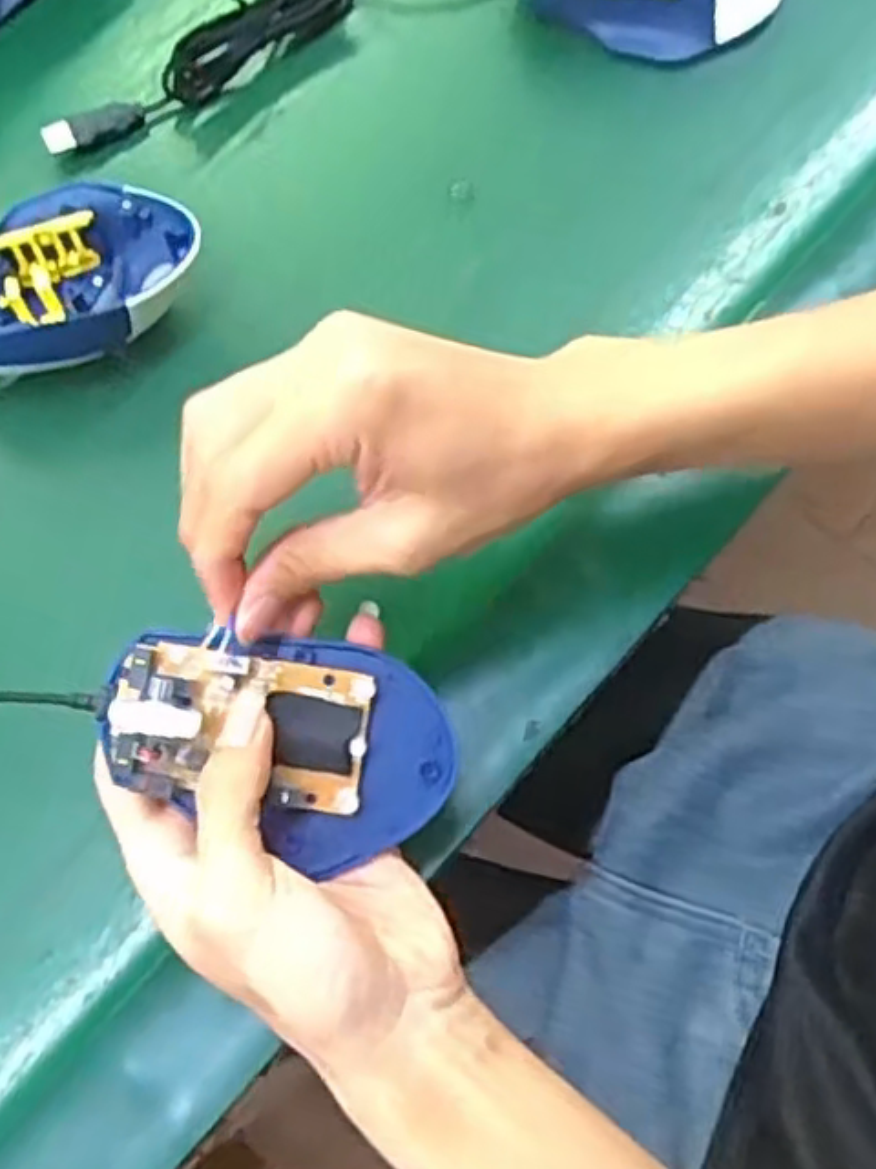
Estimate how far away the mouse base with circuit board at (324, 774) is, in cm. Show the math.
Edge pixels: (121, 655), (440, 813)
Physical span ~ 11.3 cm
Apparent span = sqrt((440 - 121)**2 + (813 - 655)**2) = 356 px
Focal length ~ 1060 px
Distance = focal length * physical span / apparent span = 1060 * 11.3 / 356 = 33.6 cm
